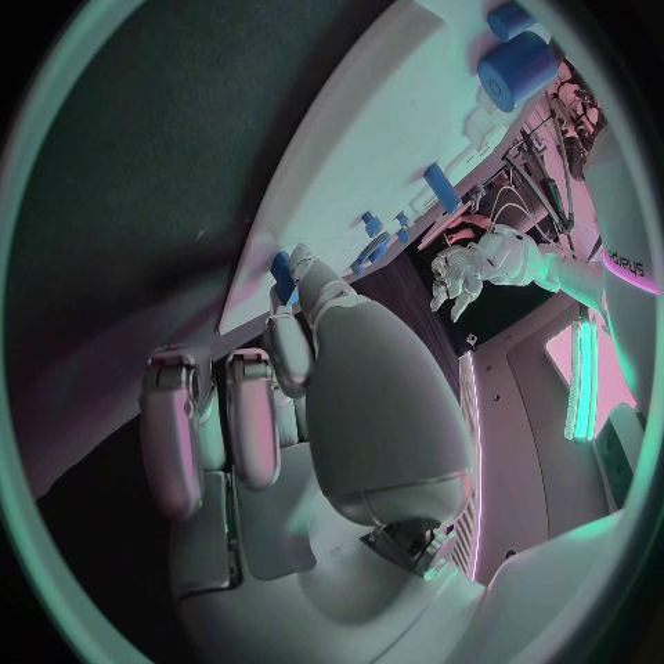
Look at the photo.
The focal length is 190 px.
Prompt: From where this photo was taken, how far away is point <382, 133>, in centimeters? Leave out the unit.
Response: 6.0

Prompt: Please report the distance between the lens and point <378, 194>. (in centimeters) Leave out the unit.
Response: 11.4

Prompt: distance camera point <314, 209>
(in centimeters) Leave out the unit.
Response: 8.3

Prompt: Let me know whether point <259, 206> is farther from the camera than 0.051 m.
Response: Yes

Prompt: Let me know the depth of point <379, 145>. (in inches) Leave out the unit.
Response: 2.7

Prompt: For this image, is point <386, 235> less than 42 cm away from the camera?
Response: Yes

